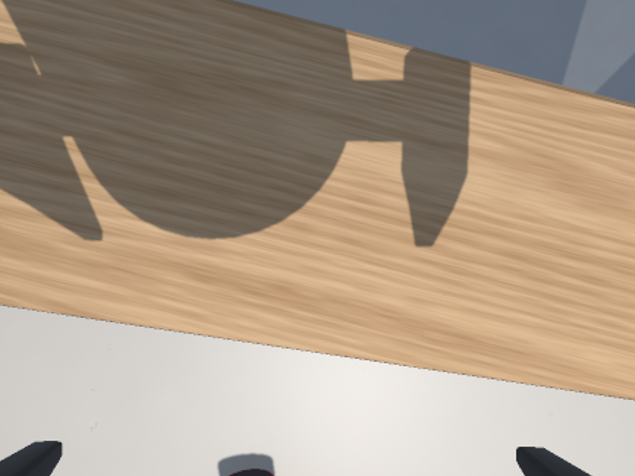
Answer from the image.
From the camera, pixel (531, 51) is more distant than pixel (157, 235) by 34.0 inches.
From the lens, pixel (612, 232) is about 9.1 inches away.
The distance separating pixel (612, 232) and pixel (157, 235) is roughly 6.6 inches.
